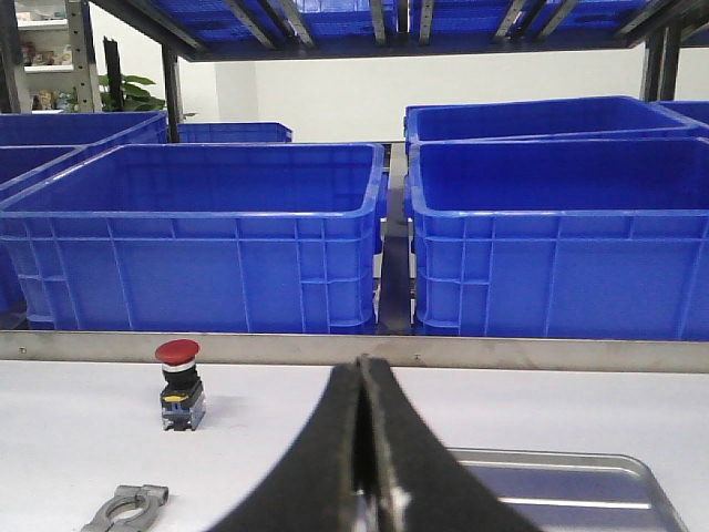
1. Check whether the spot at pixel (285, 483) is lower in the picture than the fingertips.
Yes.
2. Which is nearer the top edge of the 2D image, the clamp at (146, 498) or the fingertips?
The fingertips.
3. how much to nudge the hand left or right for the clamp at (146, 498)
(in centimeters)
Left: 15 centimeters.
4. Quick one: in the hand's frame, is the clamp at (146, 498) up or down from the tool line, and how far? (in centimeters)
Down: 24 centimeters.
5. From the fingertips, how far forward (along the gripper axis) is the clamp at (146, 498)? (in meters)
About 0.22 meters.
